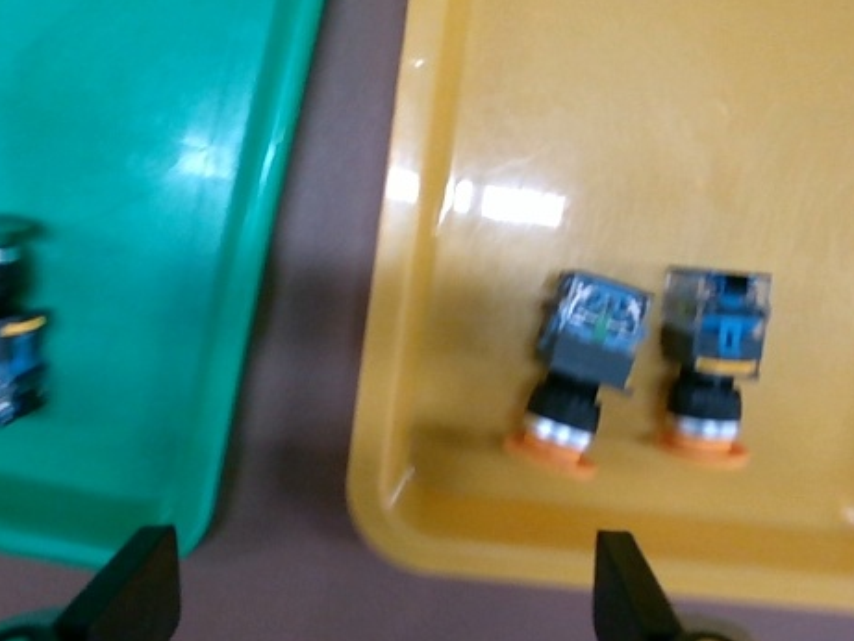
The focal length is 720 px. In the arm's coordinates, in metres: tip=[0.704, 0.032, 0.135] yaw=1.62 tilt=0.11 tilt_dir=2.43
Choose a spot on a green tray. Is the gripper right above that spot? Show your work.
Green tray: pixel (78, 21)
Where the gripper would land: (387, 432)
Error right in the picture ≈ -0.120 m
Error up in the picture ≈ 0.162 m
Picture right, in the arm's axes = (cos(yaw), sin(yaw)) = (cos(1.62), sin(1.62)) = (-0.049, 0.999)
Picture up, in the arm's axes = (-sin(yaw), cos(yaw)) = (-0.999, -0.049)
Move = error right × picture right + error up × picture up = -0.120 × (-0.049, 0.999) + 0.162 × (-0.999, -0.049) = (-0.156, -0.128) m
New position = tip + move = (0.704, 0.032) + (-0.156, -0.128) = (0.548, -0.096) m
Length of the move = √((-0.156)² + (-0.128)²) = 0.202 m
Lined up (within 0.02 m)? 0.202 ≥ 0.02, so no
